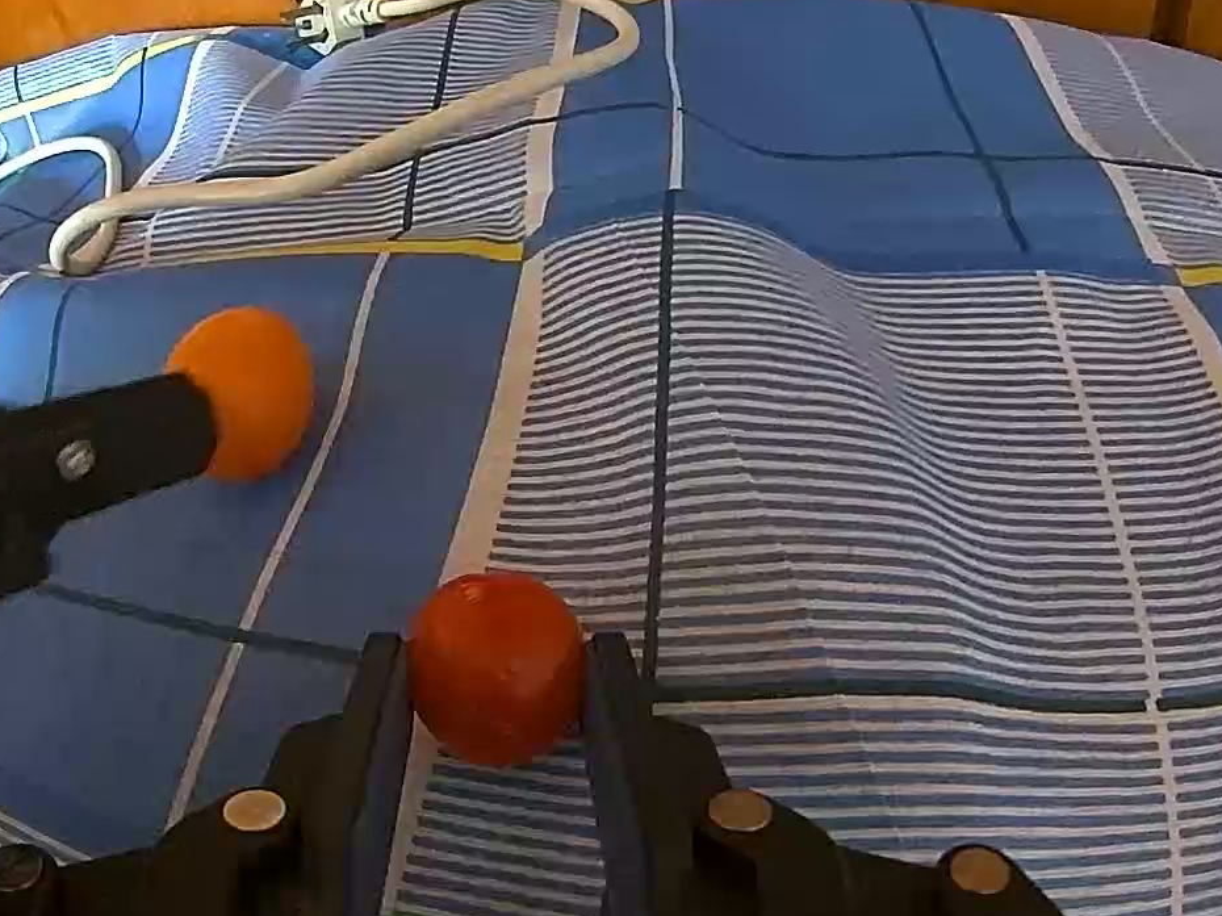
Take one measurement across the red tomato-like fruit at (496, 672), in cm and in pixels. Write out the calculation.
Physical size: about 2.9 cm
Opposite edges: (496, 572), (496, 765)
Size in pixels = 765 - 572 = 193 px
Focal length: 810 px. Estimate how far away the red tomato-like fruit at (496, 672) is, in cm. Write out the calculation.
Depth = focal length * physical size / size in pixels = 810 * 2.9 / 193 = 12.2 cm
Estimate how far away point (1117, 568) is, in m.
0.113
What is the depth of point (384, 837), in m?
0.087
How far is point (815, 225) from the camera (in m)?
0.181
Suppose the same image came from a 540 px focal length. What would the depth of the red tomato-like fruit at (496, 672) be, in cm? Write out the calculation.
Depth = focal length * physical size / size in pixels = 540 * 2.9 / 193 = 8.1 cm
